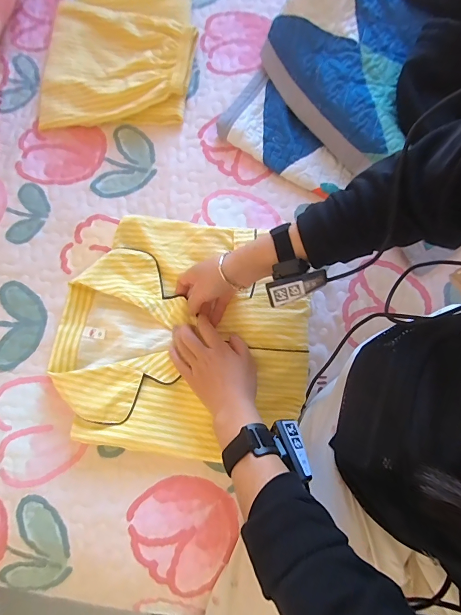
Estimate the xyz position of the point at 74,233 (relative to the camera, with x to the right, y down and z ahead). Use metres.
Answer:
(-0.248, -0.118, 0.559)

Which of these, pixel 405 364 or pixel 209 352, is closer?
pixel 405 364

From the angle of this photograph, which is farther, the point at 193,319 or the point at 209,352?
the point at 193,319

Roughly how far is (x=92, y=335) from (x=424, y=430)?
42.1cm

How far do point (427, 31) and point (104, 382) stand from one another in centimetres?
66.3

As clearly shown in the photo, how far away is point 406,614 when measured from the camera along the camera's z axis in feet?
0.750

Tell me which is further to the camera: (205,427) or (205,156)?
(205,156)

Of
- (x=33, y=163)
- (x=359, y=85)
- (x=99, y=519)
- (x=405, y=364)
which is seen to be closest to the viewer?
(x=405, y=364)

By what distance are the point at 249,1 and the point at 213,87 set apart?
0.198m

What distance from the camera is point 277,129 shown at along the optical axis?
55.5 cm

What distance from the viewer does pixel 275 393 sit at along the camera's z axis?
1.521ft

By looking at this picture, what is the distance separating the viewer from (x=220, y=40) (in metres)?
0.628

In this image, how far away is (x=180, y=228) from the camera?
0.536 metres

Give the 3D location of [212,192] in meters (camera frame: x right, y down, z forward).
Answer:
(-0.029, -0.186, 0.564)

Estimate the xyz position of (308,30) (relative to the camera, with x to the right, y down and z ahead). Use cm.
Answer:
(11.9, -42.3, 52.9)

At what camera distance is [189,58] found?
0.584 meters

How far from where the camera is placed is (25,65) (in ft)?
2.073

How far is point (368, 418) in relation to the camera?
1.178 feet

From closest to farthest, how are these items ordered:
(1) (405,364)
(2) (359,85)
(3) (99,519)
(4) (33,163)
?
(1) (405,364) < (3) (99,519) < (2) (359,85) < (4) (33,163)

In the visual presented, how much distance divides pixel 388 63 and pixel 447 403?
51.7 cm

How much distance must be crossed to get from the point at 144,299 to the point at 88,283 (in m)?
0.084

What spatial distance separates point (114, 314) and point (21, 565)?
0.347 metres

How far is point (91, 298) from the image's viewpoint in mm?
520
